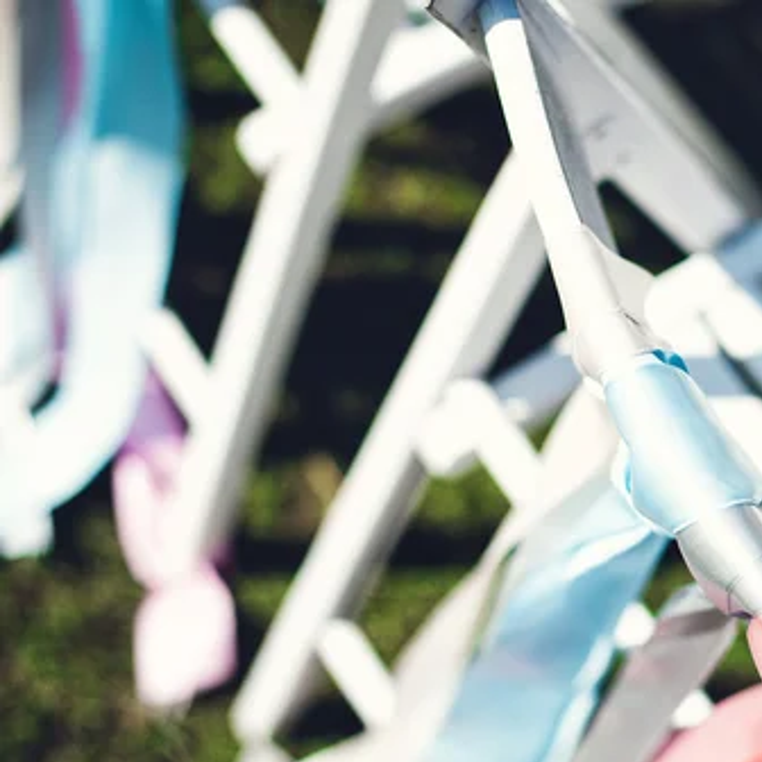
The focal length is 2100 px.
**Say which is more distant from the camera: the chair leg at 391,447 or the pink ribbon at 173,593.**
the pink ribbon

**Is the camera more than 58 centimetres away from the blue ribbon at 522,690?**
yes

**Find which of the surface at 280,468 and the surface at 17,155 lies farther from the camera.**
the surface at 280,468

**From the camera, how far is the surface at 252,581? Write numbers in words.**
one hundred twenty-nine centimetres

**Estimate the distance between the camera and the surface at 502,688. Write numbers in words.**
ninety-seven centimetres

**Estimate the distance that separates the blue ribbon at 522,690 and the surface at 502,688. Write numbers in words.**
one centimetre

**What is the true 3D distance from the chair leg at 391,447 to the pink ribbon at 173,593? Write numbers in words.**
twenty-seven centimetres

